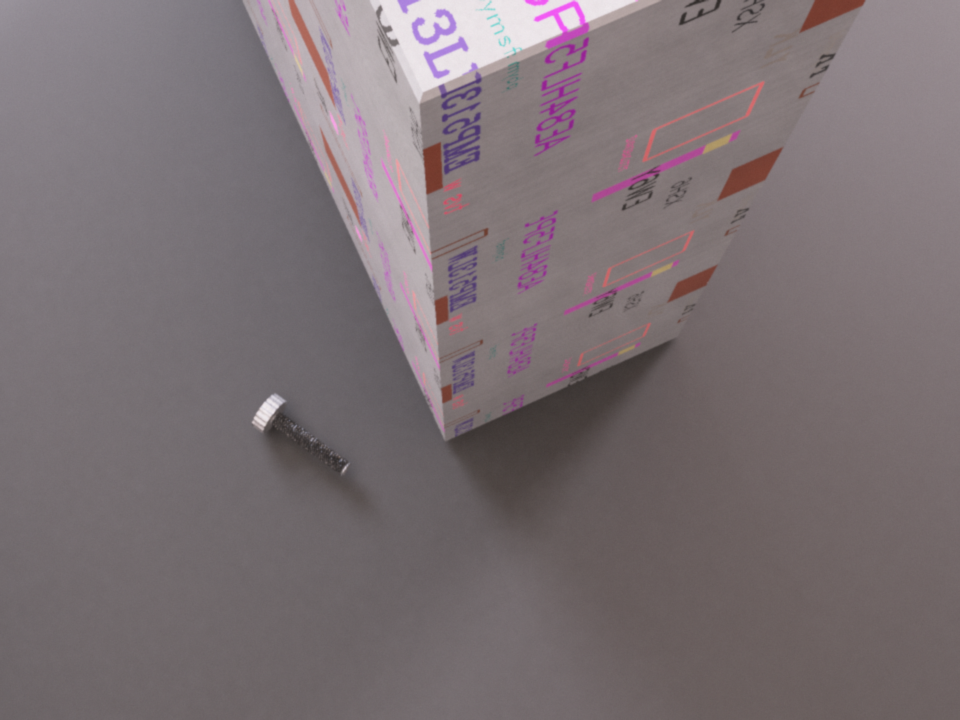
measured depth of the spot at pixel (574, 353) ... 14.1 inches.
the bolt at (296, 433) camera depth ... 15.2 inches.
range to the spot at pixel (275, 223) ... 15.9 inches.
